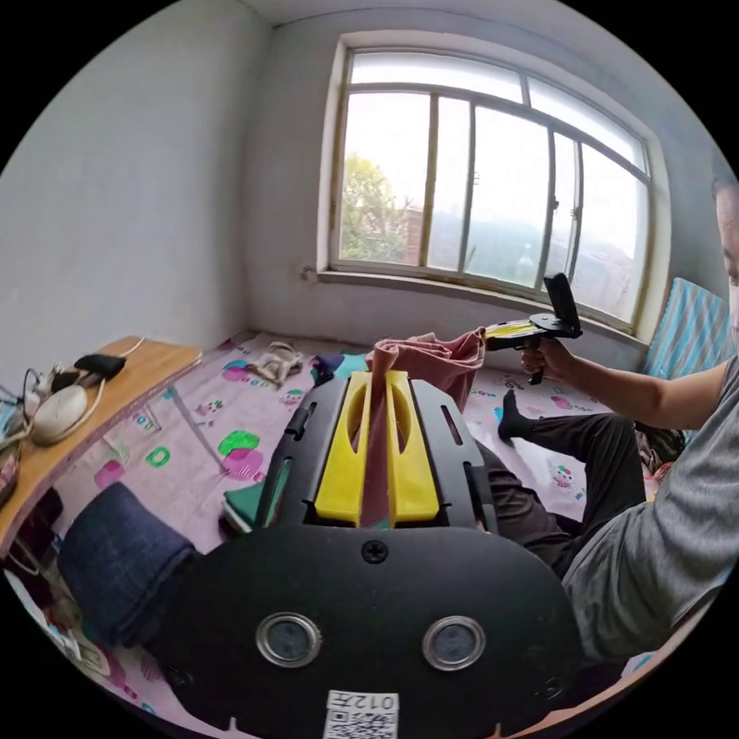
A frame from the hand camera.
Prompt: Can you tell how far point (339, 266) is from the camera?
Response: 5.6 feet

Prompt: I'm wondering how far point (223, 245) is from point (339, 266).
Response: 2.9 feet

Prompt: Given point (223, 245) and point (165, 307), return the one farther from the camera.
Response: point (223, 245)

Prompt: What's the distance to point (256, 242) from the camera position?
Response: 5.1 feet

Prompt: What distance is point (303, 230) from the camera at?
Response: 4.8 feet

